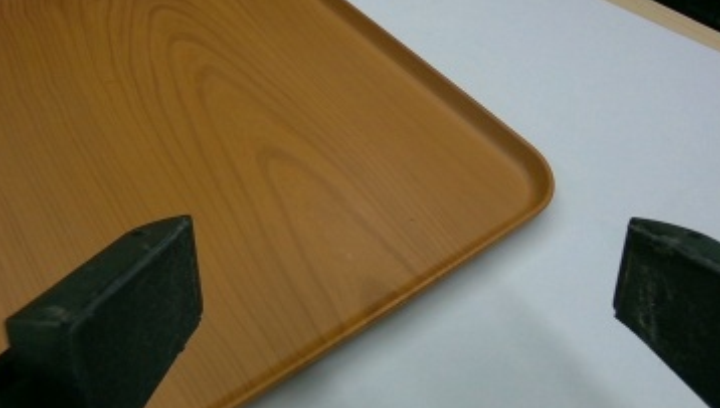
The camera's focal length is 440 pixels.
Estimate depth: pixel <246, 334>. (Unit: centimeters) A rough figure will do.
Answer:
Somewhere near 18 cm.
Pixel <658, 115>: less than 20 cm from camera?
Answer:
No.
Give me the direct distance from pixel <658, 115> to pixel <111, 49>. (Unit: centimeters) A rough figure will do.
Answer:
About 37 cm apart.
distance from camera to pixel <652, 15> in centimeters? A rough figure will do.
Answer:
Its depth is about 40 cm.
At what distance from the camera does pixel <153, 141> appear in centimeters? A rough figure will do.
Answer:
Roughly 24 cm.
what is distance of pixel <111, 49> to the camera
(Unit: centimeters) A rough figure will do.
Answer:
Depth: 30 cm.
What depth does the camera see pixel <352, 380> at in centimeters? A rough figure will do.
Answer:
17 cm.
